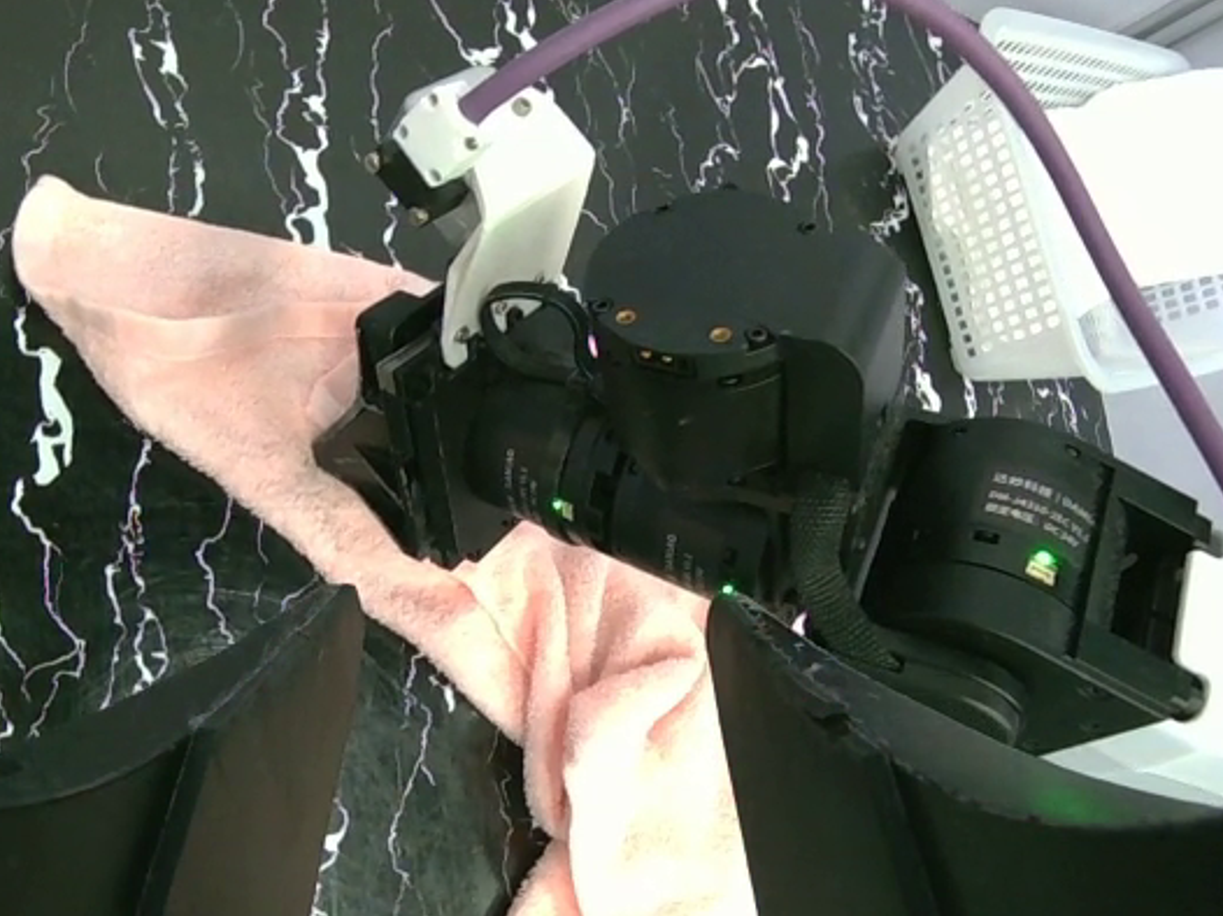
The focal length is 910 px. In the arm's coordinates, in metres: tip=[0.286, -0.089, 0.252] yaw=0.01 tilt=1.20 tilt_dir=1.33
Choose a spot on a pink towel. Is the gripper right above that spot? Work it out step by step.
Pink towel: at (212, 331)
Spot straight below the gripper: (198, 681)
Gap right in the picture ≈ -0.013 m
Gap up in the picture ≈ 0.134 m
Picture right, in the arm's axes = (cos(yaw), sin(yaw)) = (cos(0.01), sin(0.01)) = (1.000, 0.010)
Picture up, in the arm's axes = (-sin(yaw), cos(yaw)) = (-0.010, 1.000)
Move = gap right * picture right + gap up * picture up = -0.013 * (1.000, 0.010) + 0.134 * (-0.010, 1.000) = (-0.014, 0.134) m
Goal = tip + move = (0.286, -0.089) + (-0.014, 0.134) = (0.272, 0.045) m
Distance to move = sqrt((-0.014)^2 + 0.134^2) = 0.135 m
Lined up (within 0.02 m)? 0.135 >= 0.02, so no
